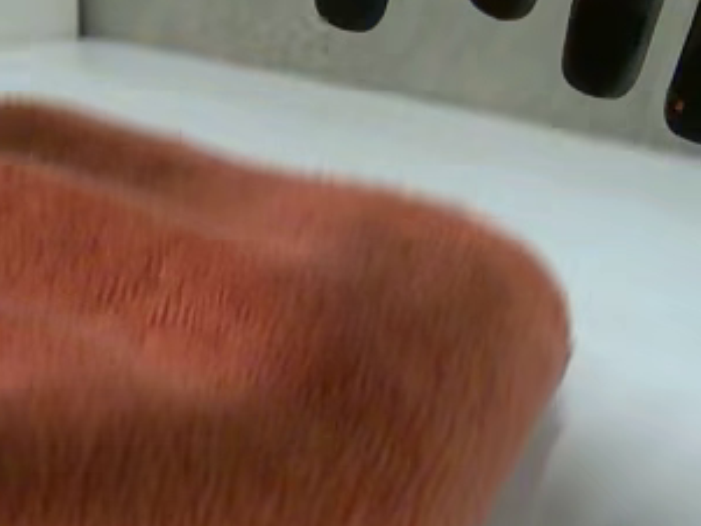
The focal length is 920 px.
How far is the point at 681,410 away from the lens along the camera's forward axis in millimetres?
290

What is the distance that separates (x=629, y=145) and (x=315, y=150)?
0.233 meters

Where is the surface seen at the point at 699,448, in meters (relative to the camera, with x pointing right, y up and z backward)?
(0.102, -0.054, -0.268)

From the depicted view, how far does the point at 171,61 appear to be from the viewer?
84.5 centimetres

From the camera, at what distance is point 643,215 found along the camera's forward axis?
0.520 metres

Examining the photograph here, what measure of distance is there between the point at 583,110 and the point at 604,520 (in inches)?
19.77

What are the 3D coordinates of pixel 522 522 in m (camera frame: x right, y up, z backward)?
(0.043, -0.065, -0.225)

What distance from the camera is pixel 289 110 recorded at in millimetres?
694

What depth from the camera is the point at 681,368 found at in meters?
0.321

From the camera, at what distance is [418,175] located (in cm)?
55.9

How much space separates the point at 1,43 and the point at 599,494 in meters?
0.774

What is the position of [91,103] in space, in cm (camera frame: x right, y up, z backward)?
(-18.4, 11.3, -66.0)

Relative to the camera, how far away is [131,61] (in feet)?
2.724

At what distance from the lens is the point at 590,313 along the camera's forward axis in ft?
1.218

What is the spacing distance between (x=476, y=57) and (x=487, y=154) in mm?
133

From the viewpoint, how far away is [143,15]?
0.893 meters
